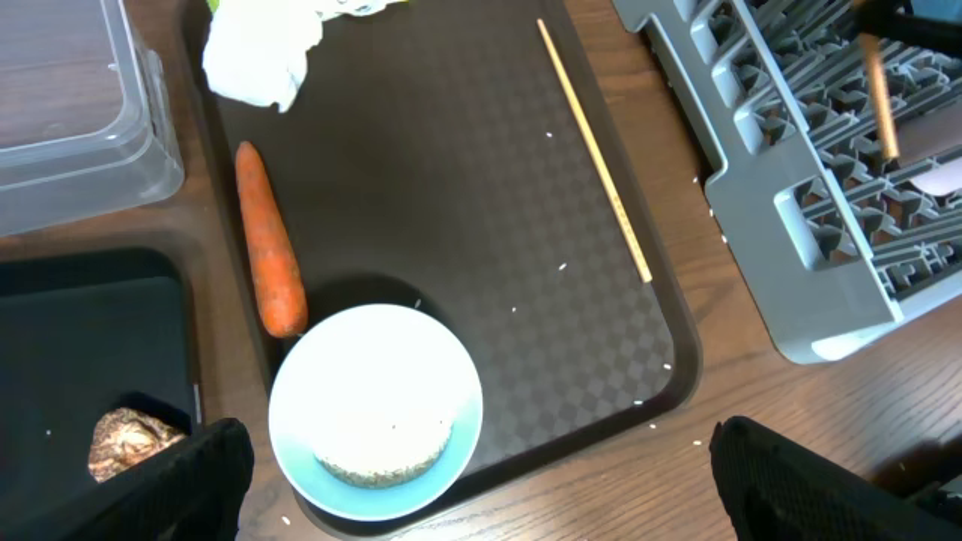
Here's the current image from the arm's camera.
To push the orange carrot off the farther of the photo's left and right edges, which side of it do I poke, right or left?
Left.
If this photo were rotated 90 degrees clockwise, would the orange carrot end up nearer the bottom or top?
Top.
